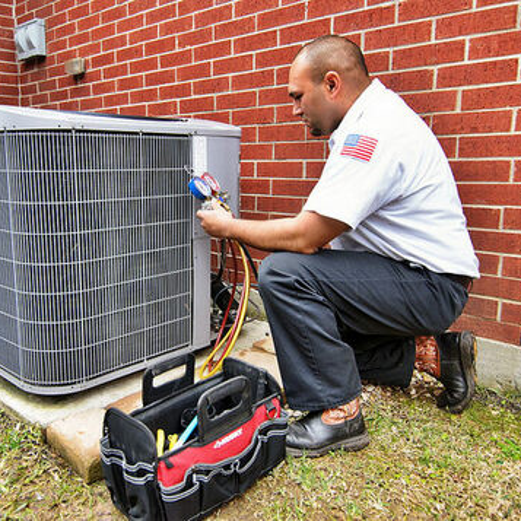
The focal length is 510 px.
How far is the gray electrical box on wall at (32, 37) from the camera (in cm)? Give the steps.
Edges: (30, 20), (30, 59)
Real size ≈ 31.5 cm
Apparent size = 59 - 20 = 39 px
Distance from the camera = focal length × real size / apparent size = 510 × 31.5 / 39 = 411.9 cm
